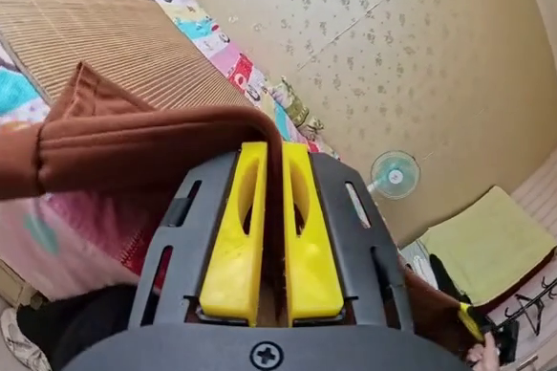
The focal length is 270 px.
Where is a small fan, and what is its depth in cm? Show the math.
Pixel: (395, 176)
Opposite edges: (389, 198), (400, 151)
Size in the image = √((400 - 389)² + (198 - 151)²) = 48 px
Actual size ≈ 38.3 cm
Distance = focal length · actual size / size in the image = 270 · 38.3 / 48 = 215.4 cm
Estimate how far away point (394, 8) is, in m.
1.793
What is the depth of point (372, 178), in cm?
213.7
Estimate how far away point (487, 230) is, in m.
2.156
